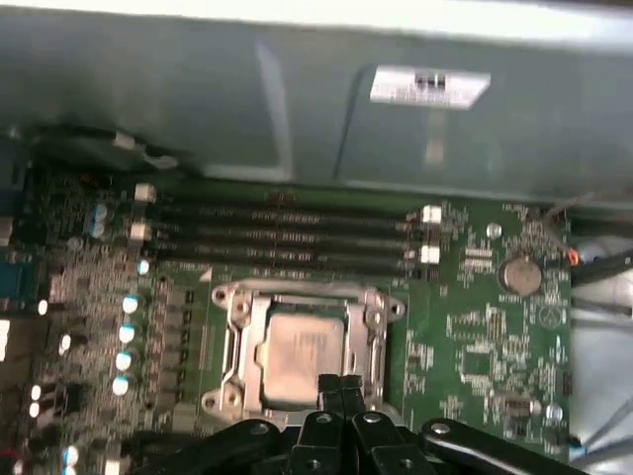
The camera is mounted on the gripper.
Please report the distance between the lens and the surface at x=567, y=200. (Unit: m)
0.209 m

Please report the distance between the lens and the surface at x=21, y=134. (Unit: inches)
6.5 in

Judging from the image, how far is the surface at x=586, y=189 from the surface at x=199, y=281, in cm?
20.1 cm

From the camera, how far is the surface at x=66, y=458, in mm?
192 mm

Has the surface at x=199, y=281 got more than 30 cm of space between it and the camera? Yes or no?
no

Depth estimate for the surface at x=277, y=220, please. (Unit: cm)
21.4 cm

